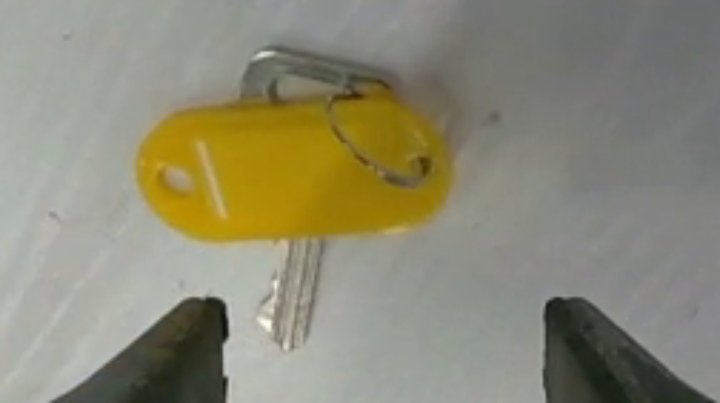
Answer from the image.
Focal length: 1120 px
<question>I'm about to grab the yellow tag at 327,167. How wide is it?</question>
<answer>0.020 metres</answer>
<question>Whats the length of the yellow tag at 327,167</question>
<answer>0.047 metres</answer>
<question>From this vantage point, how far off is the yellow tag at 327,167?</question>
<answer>0.159 metres</answer>
